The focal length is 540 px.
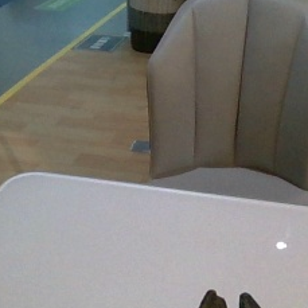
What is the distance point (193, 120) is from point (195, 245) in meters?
0.780

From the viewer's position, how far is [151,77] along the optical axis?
4.476 ft

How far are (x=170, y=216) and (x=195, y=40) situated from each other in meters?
0.730

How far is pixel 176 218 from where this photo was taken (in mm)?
773

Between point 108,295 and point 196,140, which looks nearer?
point 108,295

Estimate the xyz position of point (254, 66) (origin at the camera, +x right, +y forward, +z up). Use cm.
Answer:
(26.3, 140.7, 22.6)

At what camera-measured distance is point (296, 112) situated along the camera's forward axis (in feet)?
4.463

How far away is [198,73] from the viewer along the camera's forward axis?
1.422 metres

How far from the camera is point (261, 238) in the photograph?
0.729 meters

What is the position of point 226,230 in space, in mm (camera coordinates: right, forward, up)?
(102, 745, -108)

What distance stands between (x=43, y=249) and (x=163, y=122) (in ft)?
2.496

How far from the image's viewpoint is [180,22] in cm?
137.9

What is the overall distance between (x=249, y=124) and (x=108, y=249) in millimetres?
846

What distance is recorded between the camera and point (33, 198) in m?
0.822

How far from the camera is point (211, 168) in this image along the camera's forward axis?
1.514 metres

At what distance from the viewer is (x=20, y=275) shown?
2.182 ft

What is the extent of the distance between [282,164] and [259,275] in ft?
2.672

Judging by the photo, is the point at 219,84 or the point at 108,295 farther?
the point at 219,84

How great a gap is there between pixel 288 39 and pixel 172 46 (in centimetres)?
29.0

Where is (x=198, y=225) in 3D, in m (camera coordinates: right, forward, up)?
(0.064, 0.759, -0.102)
